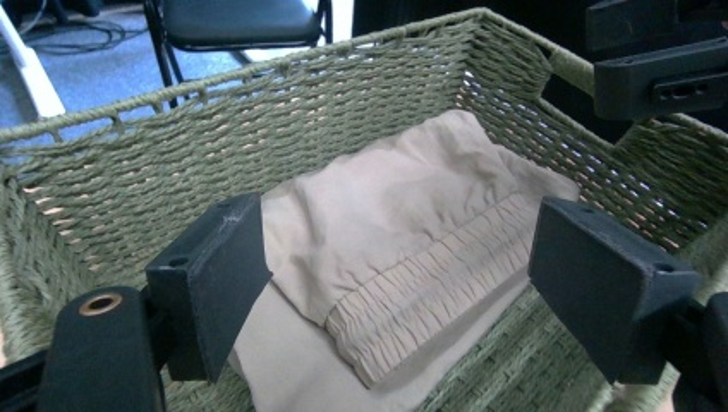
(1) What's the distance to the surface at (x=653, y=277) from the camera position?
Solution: 6.5 cm
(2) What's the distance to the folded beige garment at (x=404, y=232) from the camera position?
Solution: 27.6 cm
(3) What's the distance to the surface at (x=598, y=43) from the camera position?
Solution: 21.7 cm
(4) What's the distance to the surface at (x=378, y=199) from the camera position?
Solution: 30.0 cm
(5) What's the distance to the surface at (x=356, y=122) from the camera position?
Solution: 32.9 cm
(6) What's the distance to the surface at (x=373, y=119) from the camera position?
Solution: 34.5 cm
